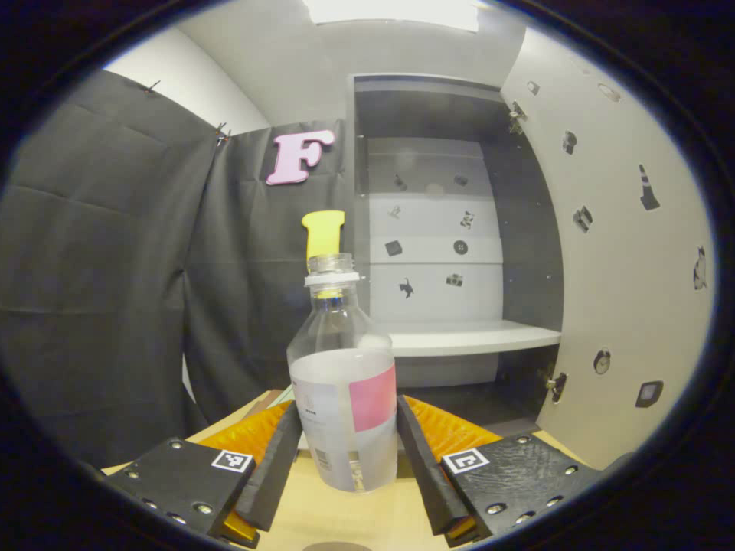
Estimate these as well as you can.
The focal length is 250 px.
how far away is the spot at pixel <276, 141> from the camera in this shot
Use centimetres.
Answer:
98.1 centimetres
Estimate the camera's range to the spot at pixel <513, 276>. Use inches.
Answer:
21.9 inches
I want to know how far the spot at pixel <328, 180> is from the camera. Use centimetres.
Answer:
93.5 centimetres
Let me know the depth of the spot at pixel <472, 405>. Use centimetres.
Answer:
45.9 centimetres
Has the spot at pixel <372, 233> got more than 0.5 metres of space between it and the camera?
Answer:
yes
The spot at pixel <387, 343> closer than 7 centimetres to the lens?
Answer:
no
